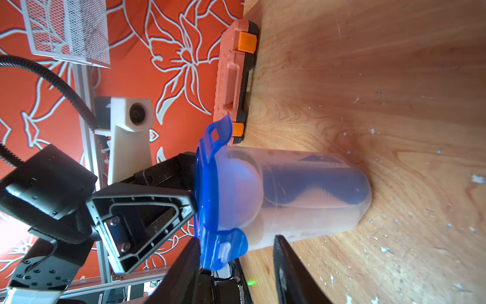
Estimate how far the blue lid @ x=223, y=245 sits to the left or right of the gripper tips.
left by 0.9 cm
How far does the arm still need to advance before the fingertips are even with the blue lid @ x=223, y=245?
0.5 cm
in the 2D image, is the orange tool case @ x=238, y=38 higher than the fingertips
yes
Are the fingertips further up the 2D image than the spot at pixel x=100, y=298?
yes
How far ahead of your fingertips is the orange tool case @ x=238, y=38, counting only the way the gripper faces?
38.1 cm
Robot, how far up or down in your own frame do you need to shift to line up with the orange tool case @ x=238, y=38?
up by 12.3 cm
